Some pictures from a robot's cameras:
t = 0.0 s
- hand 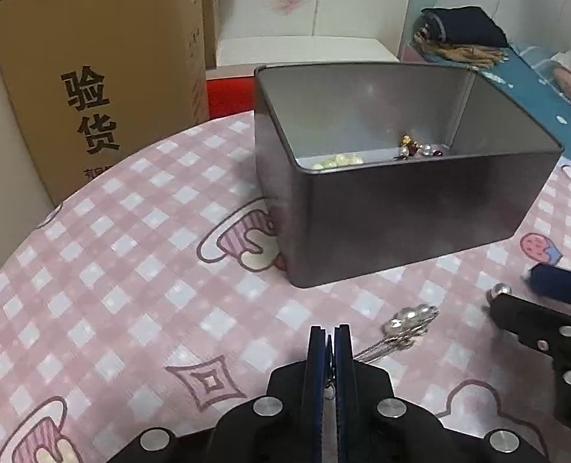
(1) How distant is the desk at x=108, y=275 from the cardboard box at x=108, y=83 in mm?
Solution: 670
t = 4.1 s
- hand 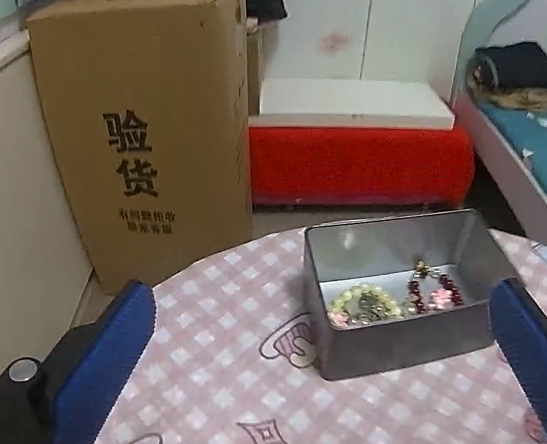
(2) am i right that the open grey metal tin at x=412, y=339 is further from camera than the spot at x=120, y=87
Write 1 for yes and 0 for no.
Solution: 0
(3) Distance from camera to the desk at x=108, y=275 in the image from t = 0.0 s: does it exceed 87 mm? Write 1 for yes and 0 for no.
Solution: 1
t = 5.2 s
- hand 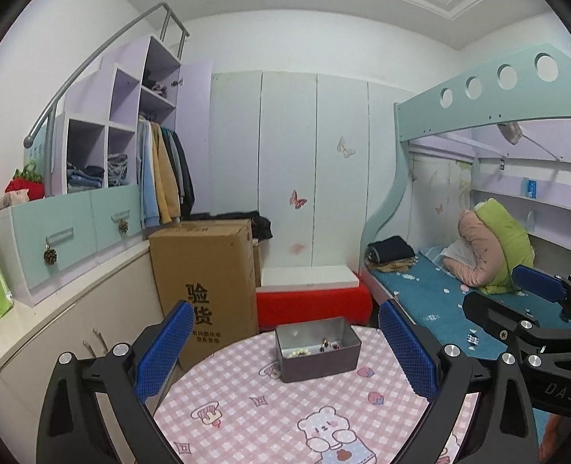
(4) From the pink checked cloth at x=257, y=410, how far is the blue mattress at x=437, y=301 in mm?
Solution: 1182
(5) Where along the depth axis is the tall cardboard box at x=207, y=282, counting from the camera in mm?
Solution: 975
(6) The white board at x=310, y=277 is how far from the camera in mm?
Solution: 1576
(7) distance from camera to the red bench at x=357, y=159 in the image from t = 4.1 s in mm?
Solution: 1332
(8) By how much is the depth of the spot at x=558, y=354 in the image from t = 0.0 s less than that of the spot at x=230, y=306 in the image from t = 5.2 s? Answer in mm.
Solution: 911
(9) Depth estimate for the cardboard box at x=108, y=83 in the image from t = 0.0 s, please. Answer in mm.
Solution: 668
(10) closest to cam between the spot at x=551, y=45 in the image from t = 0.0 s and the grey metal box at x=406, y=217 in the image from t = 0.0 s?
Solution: grey metal box at x=406, y=217 in the image from t = 0.0 s
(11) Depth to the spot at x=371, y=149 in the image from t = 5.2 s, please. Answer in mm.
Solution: 1587
